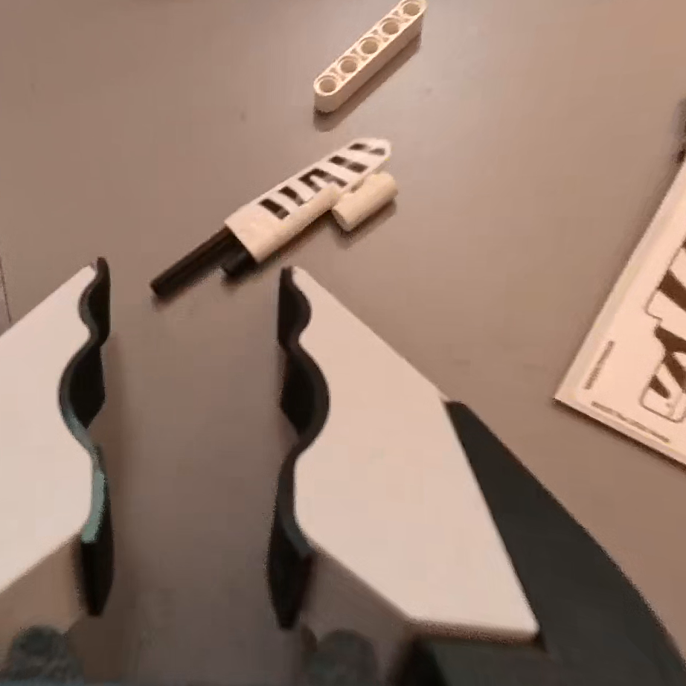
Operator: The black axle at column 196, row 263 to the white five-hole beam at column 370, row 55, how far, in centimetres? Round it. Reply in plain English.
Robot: The segment joining the black axle at column 196, row 263 and the white five-hole beam at column 370, row 55 has a length of 7 cm.
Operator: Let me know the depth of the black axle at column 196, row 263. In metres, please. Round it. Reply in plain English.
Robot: The distance from the camera to the black axle at column 196, row 263 is 0.16 m.
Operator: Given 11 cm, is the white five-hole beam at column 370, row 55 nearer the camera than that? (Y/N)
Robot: N
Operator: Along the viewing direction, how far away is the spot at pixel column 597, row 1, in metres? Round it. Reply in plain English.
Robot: The distance from the camera to the spot at pixel column 597, row 1 is 0.18 m.
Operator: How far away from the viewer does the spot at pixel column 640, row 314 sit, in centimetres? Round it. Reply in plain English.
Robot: The spot at pixel column 640, row 314 has a depth from the camera of 16 cm.
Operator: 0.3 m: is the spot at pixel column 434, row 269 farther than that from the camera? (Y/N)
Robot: N
